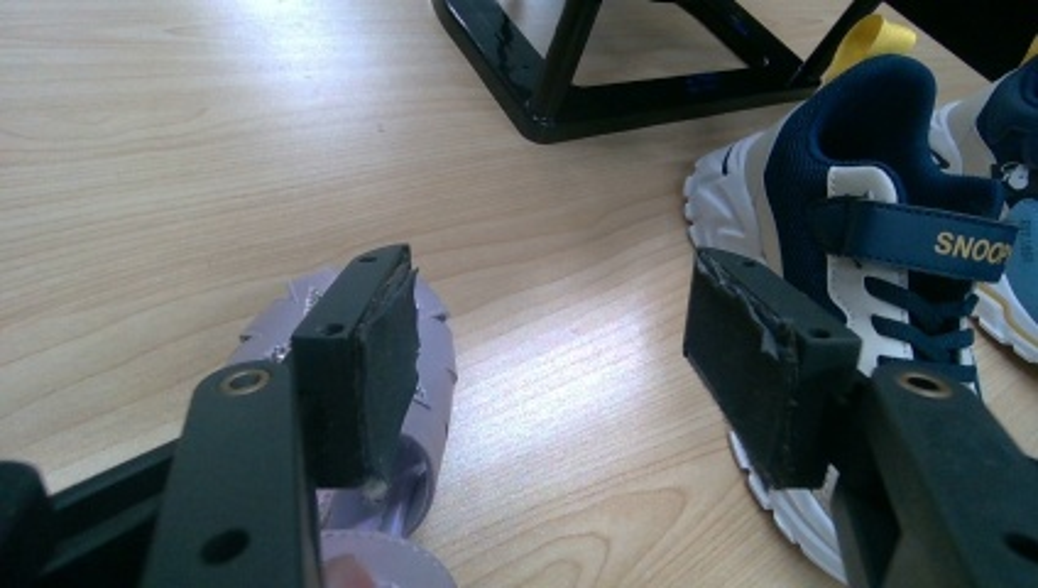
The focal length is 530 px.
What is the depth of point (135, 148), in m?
0.218
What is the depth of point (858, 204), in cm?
17.8
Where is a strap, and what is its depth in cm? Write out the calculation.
Location: (924, 238)
Edges: (905, 266), (916, 206)
Apparent size = sqrt((916 - 905)^2 + (266 - 206)^2) = 61 px
Real size ≈ 2.0 cm
Depth = focal length * real size / apparent size = 530 * 2.0 / 61 = 17.4 cm
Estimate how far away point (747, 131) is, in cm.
35.4
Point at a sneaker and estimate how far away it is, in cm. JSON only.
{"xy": [826, 199], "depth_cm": 19.6}
